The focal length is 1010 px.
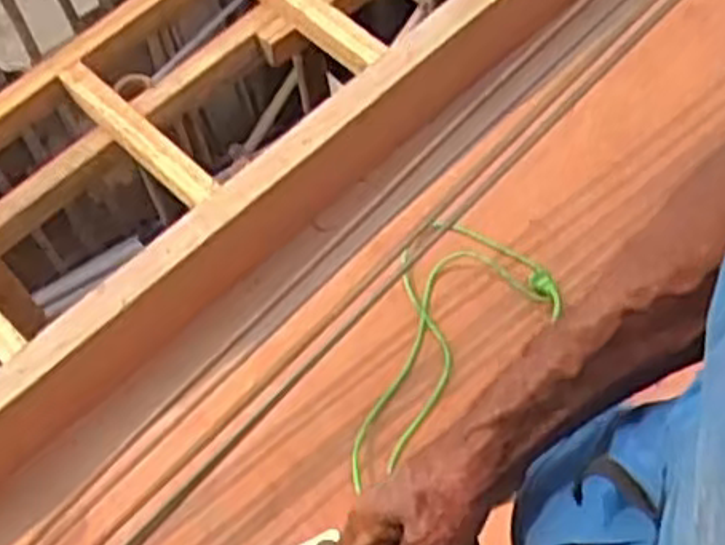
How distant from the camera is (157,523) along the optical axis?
1424 mm

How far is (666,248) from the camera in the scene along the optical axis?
486 mm

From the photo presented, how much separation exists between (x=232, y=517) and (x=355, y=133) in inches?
31.10

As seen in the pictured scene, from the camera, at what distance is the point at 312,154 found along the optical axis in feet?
5.88

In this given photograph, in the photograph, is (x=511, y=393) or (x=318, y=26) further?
(x=318, y=26)

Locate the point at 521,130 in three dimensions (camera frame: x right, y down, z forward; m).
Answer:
(0.238, -0.212, 1.522)

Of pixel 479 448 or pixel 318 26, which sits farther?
pixel 318 26

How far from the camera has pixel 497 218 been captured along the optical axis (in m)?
1.59

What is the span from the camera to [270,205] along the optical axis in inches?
71.70

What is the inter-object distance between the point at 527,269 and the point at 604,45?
36.5 cm

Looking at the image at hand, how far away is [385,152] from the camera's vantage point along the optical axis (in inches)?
78.86

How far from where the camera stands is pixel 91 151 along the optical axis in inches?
75.29

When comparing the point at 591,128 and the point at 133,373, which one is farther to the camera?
the point at 133,373

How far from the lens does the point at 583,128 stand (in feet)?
5.25

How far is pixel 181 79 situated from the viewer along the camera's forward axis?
6.512ft

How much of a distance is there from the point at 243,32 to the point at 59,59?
351 millimetres

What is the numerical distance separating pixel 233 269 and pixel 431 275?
0.45 meters

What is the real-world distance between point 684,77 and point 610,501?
4.365ft

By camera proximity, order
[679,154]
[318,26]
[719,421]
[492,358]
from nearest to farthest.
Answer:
[719,421] < [492,358] < [679,154] < [318,26]

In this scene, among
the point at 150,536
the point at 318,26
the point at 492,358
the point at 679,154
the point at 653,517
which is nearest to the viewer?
the point at 653,517

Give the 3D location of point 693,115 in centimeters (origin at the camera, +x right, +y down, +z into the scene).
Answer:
(56.3, -26.6, 172.9)

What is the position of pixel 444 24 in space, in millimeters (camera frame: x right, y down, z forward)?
(152, -458, 1892)

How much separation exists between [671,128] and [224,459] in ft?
3.08
